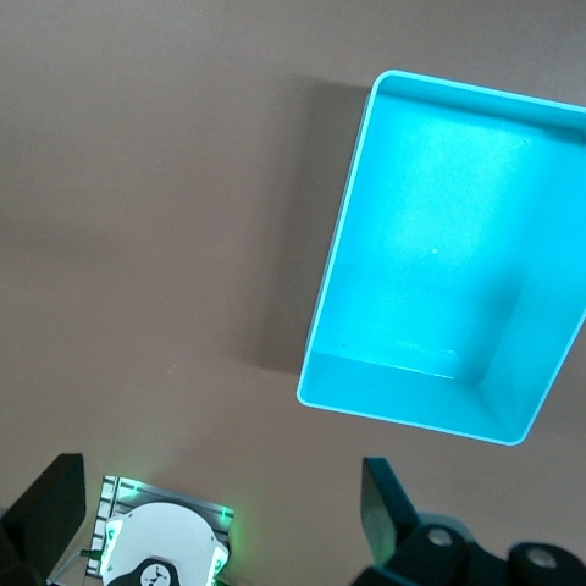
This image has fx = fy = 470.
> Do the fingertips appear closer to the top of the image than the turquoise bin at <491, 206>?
No.
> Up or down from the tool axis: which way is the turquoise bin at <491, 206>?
Move up.
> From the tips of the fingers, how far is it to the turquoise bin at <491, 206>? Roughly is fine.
18 inches from the fingertips.
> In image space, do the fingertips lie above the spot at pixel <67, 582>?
Yes.
